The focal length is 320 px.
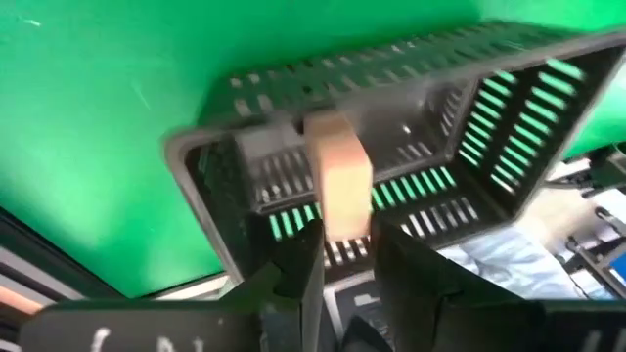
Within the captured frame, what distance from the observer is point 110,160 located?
0.472 ft

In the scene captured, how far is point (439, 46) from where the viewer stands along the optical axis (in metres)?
0.121

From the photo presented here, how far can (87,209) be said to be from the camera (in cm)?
16.0

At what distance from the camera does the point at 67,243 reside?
0.561ft

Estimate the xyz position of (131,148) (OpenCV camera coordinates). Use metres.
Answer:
(-0.083, -0.014, 0.142)

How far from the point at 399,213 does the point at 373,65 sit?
0.288 ft

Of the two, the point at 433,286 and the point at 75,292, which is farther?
the point at 75,292

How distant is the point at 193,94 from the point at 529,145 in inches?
6.08

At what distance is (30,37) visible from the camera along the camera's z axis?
104 millimetres

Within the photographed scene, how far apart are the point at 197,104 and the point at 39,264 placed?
0.118 m

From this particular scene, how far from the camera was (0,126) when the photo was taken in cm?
12.1

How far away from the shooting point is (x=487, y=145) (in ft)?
0.552

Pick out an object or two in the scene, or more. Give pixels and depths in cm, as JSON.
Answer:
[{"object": "cream block", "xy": [336, 176], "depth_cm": 9.2}]

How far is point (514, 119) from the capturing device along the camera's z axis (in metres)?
0.151

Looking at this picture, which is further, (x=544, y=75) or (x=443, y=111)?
(x=443, y=111)

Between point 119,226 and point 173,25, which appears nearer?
point 173,25

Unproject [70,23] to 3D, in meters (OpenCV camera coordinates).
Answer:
(-0.081, -0.052, 0.104)

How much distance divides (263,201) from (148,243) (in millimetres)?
77
